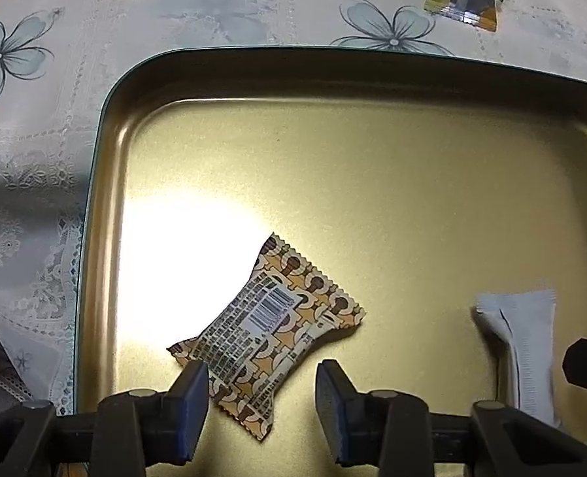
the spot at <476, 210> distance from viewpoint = 246 millimeters.
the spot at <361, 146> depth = 252 millimeters.
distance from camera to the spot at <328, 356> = 210 millimeters.
